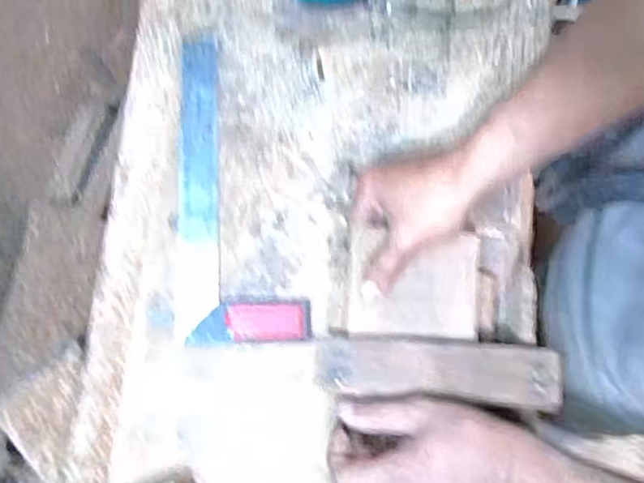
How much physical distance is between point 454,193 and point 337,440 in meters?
0.197

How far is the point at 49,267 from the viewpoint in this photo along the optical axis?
3.451 ft

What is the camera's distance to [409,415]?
46.9cm

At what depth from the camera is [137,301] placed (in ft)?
2.011

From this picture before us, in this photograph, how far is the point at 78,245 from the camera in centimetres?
105.0

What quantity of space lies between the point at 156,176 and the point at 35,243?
555 mm

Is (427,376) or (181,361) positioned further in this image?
(181,361)

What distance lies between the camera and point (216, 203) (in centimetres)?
61.8

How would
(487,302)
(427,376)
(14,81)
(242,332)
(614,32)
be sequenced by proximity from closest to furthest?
(614,32), (427,376), (487,302), (242,332), (14,81)

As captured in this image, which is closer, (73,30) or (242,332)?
(242,332)

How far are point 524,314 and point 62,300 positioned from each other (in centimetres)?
76.4

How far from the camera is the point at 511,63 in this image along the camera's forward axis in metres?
0.635

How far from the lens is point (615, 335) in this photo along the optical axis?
484 millimetres

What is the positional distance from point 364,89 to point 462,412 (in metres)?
0.328

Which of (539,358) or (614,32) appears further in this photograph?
(539,358)

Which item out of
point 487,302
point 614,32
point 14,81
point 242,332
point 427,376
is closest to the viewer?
point 614,32

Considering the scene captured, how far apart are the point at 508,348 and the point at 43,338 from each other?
0.799 m

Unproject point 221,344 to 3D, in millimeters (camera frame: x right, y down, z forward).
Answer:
(-94, 96, 593)

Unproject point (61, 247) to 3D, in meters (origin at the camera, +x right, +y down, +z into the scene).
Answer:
(-0.434, 0.010, 1.055)

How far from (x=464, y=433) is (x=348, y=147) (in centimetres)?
30.3

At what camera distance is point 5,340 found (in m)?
1.127

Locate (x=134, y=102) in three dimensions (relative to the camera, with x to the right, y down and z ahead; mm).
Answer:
(-192, -142, 648)

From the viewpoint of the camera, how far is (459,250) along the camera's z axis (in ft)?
1.768
